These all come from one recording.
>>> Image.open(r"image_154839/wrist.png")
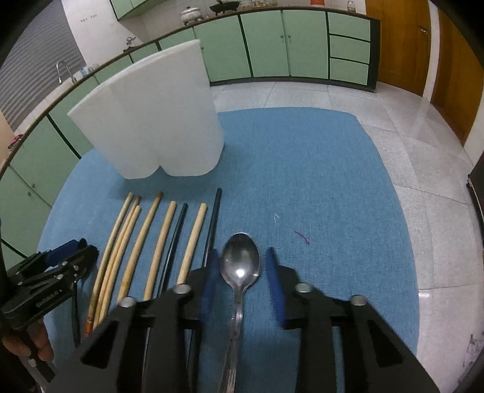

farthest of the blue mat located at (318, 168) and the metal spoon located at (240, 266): blue mat
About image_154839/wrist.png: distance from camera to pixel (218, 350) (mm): 95
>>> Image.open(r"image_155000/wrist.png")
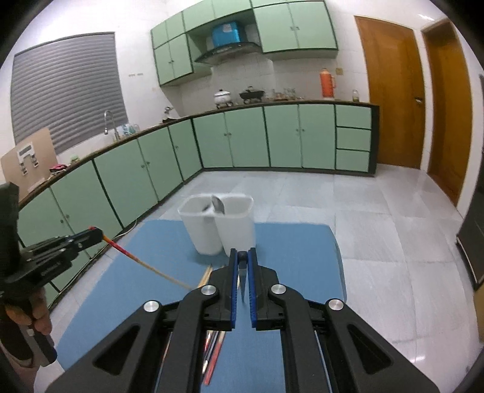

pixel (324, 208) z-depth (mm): 1342
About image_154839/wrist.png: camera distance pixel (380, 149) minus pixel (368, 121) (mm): -147
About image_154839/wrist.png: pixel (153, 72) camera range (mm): 84
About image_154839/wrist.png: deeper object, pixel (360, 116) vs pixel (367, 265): pixel (360, 116)
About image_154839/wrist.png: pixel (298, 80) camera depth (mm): 1402
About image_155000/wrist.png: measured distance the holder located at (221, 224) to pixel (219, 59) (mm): 2440
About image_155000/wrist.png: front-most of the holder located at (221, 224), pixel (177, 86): holder located at (221, 224)
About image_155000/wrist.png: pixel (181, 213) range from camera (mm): 361
